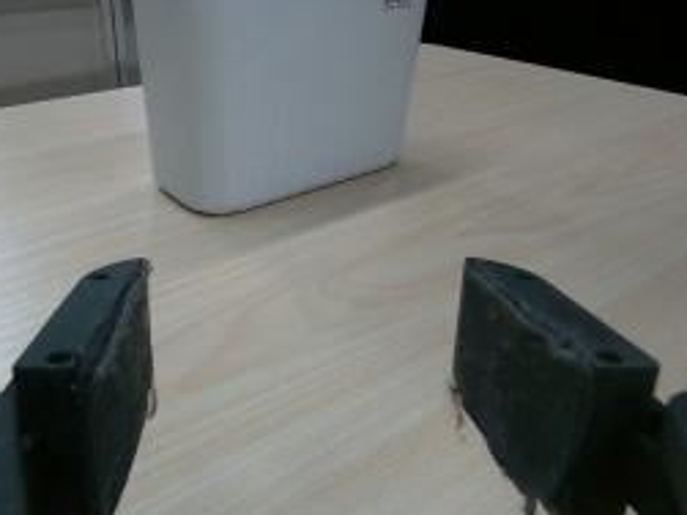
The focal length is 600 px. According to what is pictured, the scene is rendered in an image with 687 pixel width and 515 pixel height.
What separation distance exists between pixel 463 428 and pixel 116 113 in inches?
13.95

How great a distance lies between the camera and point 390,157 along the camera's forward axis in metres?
0.352

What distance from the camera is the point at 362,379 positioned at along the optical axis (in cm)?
19.7

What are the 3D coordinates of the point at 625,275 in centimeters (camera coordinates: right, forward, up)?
(11.9, 27.3, -0.8)

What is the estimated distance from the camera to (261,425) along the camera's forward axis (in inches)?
6.88

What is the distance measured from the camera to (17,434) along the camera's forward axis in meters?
0.061

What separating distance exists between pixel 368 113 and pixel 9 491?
0.290 m

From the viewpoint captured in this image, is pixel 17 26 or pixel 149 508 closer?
pixel 149 508

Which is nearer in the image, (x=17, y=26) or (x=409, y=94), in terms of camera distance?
(x=409, y=94)

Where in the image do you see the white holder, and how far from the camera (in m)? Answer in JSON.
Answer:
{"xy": [280, 75], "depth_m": 0.269}

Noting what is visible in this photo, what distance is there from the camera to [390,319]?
0.749 feet

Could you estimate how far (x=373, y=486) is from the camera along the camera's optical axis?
0.530 feet

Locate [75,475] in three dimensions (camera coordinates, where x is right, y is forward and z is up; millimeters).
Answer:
(-31, 66, -26)

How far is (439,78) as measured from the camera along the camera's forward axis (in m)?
0.562

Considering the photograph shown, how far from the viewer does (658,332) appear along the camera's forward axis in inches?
9.35

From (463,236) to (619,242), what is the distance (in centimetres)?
7.3

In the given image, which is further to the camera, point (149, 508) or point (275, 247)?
point (275, 247)

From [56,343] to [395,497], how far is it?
0.377 ft
